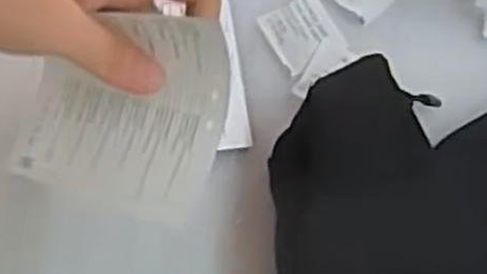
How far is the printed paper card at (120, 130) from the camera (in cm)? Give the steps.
Endpoints: (176, 14), (109, 208)
Physical size ≈ 8.3 cm
Size in pixels = sqrt((176 - 109)^2 + (208 - 14)^2) = 205 px
Focal length ≈ 830 px
Depth = focal length * physical size / size in pixels = 830 * 8.3 / 205 = 33.6 cm
